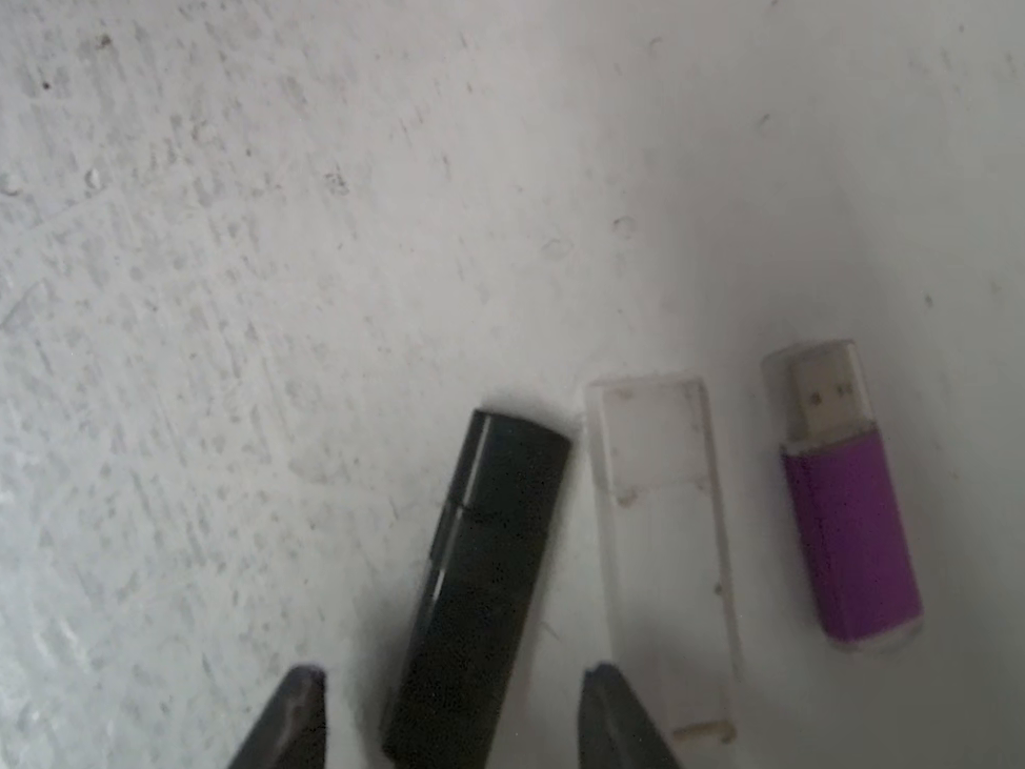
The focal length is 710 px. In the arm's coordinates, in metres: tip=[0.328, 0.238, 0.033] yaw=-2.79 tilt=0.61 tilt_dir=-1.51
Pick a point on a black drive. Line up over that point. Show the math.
Black drive: pixel (478, 597)
Spot straight below the gripper: (440, 672)
Error right in the image ≈ 0.006 m
Error up in the image ≈ 0.010 m
Image right, in the arm's axes = (cos(yaw), sin(yaw)) = (cos(-2.79), sin(-2.79)) = (-0.939, -0.344)
Image up, in the arm's axes = (-sin(yaw), cos(yaw)) = (0.344, -0.939)
Move = error right × image right + error up × image up = 0.006 × (-0.939, -0.344) + 0.010 × (0.344, -0.939) = (-0.002, -0.011) m
Target = tip + move = (0.328, 0.238) + (-0.002, -0.011) = (0.326, 0.227) m
Distance to move = √((-0.002)² + (-0.011)²) = 0.011 m
Lined up before moving (within 0.02 m)? 0.011 < 0.02, so yes
